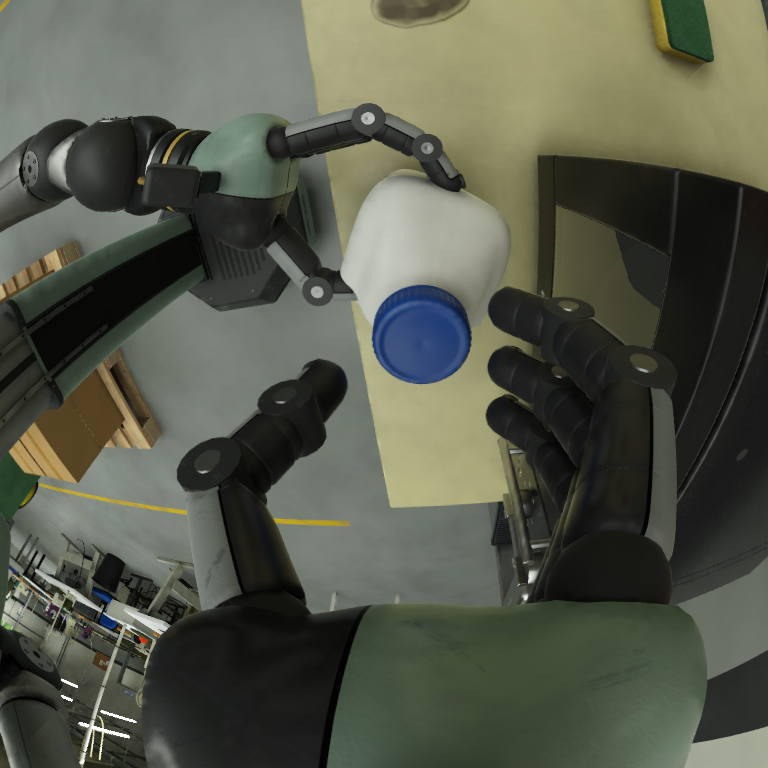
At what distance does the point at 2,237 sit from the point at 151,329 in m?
1.32

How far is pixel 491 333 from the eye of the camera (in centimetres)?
40.8

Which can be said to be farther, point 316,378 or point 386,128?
point 386,128

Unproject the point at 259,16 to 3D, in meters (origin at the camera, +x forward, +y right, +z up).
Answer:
(0.720, -0.421, 1.243)

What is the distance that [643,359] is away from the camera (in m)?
0.07

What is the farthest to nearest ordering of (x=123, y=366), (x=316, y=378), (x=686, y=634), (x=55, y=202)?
1. (x=123, y=366)
2. (x=55, y=202)
3. (x=316, y=378)
4. (x=686, y=634)

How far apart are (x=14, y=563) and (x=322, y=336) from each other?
726.1 centimetres

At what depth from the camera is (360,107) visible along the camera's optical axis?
14.6cm

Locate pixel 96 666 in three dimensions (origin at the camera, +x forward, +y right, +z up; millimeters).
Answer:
(7320, -10531, -10348)

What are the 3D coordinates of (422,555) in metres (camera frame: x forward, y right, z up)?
(2.417, 0.278, -1.240)

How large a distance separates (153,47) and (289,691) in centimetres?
171.3

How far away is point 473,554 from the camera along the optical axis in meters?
2.39

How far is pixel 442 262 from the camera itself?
0.518 ft

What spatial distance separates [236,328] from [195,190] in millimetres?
1436

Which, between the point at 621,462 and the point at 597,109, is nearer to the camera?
the point at 621,462

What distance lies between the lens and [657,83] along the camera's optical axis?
0.688ft

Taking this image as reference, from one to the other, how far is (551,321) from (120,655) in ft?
51.62

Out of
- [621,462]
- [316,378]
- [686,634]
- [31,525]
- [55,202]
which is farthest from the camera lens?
[31,525]

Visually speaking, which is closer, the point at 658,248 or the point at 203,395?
the point at 658,248

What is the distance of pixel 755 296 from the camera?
0.301 ft

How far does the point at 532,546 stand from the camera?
0.30m

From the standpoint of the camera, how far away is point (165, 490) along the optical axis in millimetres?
2242

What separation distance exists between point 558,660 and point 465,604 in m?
3.73
